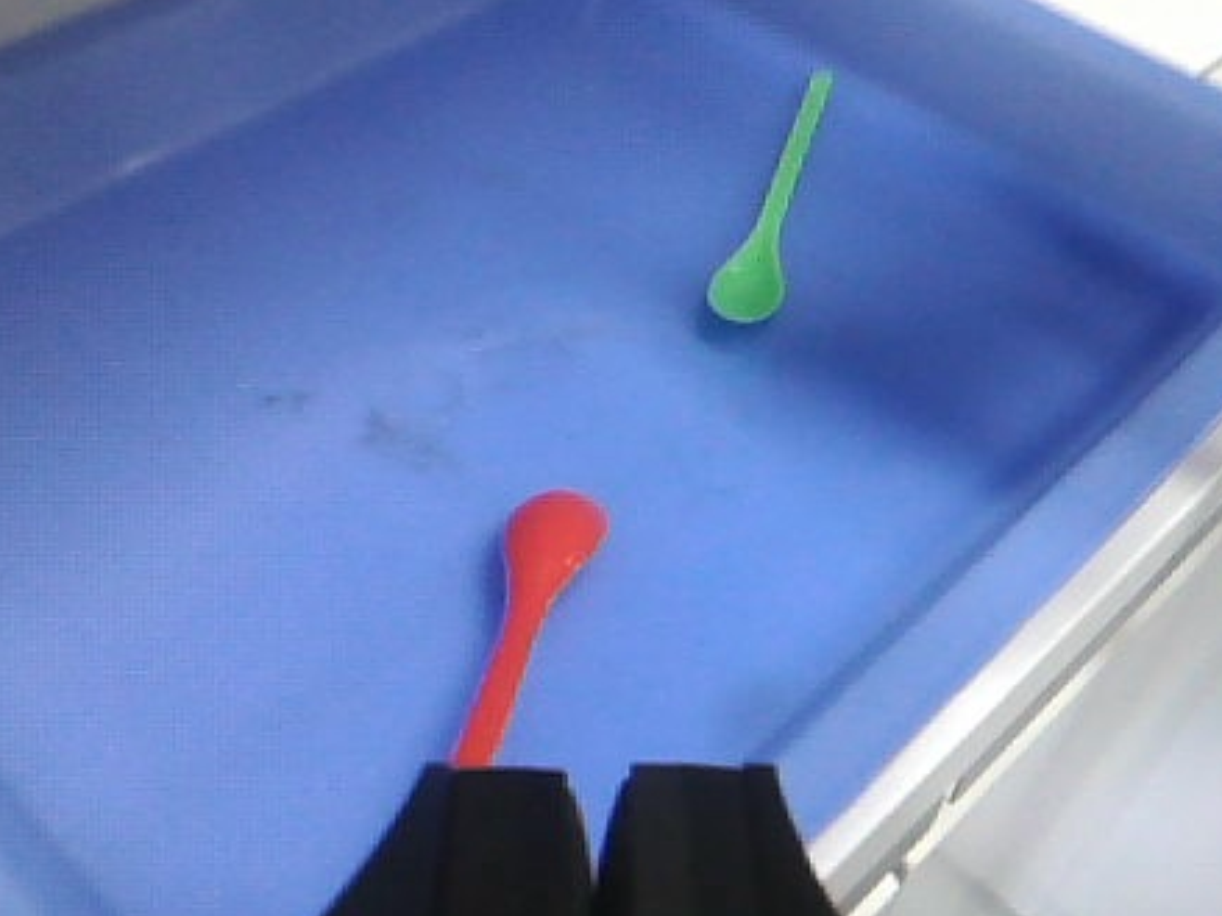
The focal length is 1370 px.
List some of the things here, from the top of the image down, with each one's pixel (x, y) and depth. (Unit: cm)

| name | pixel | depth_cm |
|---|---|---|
| green spoon | [750, 285] | 31.9 |
| red spoon | [549, 538] | 26.5 |

